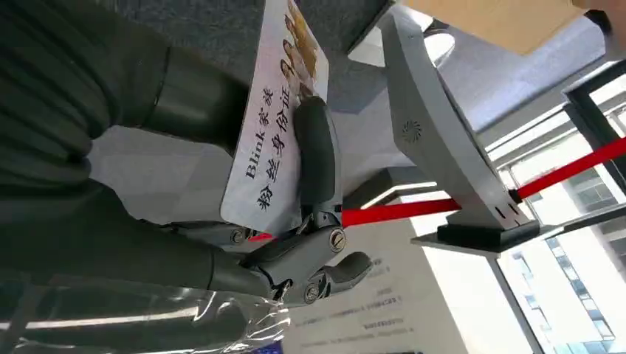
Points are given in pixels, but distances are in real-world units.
Based on this photo, what's the distance between the spot at (506, 296) and the spot at (427, 287)? 1.07 m
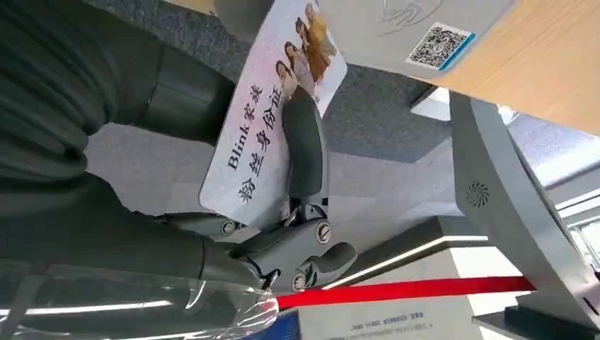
Based on this photo, what's the distance between the spot at (548, 310) and the spot at (488, 173)? 0.46 m
